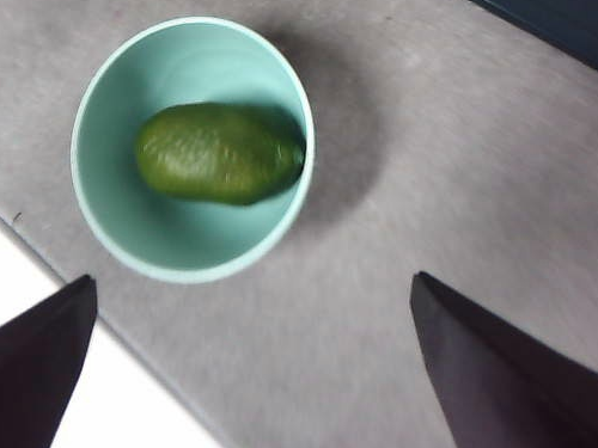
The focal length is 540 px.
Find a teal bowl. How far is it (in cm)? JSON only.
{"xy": [185, 61], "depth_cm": 27.5}
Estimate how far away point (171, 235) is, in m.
0.268
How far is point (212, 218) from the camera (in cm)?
27.9
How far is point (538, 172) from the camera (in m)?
0.248
